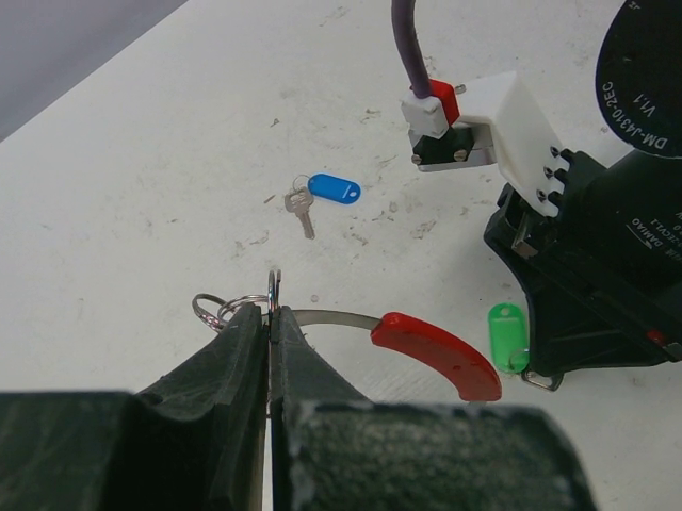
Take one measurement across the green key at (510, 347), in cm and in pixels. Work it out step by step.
Actual span: about 4.7 cm
Edges: (505, 304), (513, 373)
Apparent span = sqrt((513 - 505)^2 + (373 - 304)^2) = 69 px
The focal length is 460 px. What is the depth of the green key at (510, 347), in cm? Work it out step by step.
Depth = focal length * actual span / apparent span = 460 * 4.7 / 69 = 31.3 cm
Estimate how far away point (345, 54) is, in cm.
47.5
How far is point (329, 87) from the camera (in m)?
0.461
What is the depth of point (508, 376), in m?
0.299
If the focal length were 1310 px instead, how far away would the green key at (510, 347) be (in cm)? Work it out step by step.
Depth = focal length * actual span / apparent span = 1310 * 4.7 / 69 = 89.2 cm
